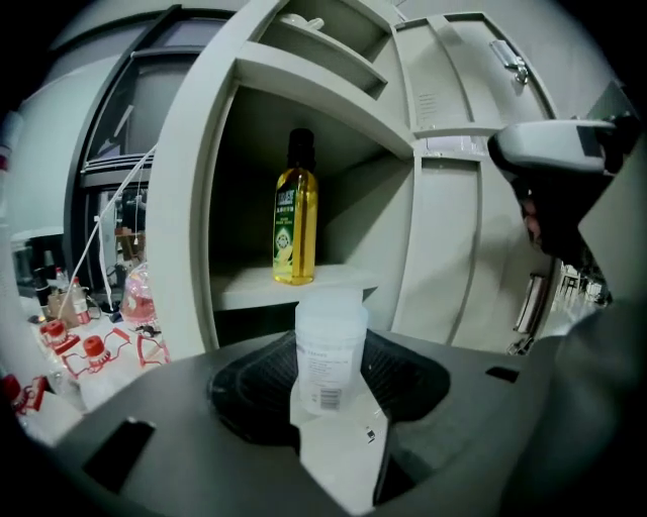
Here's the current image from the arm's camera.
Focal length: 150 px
For my lab report, what is the width of the yellow oil bottle near (294, 227), in cm? Answer: 6
Estimate, in the real 3D scene, the distance from the locker shelf near (255, 292) to the jar near (329, 348). (Unit: cm) Answer: 11
Is the jar near (329, 348) or is the yellow oil bottle near (294, 227) the farther one from the camera? Answer: yellow oil bottle
